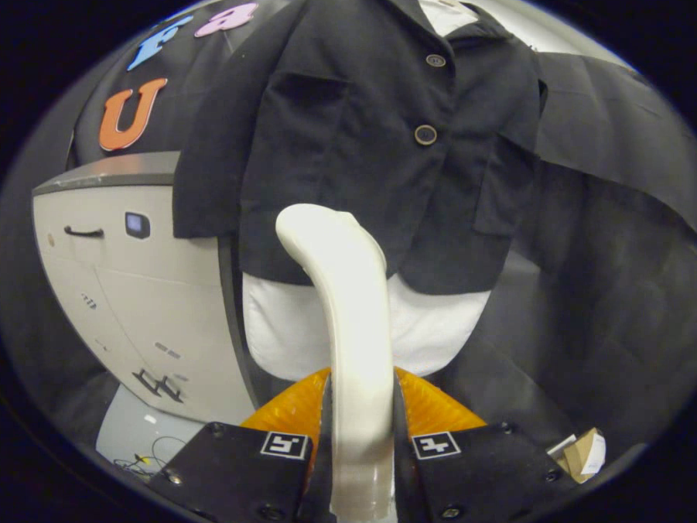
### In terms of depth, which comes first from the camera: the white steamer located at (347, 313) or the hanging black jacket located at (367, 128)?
The white steamer is nearer the lens.

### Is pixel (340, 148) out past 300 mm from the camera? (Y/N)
N.

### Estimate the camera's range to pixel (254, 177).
It's 224 mm away.

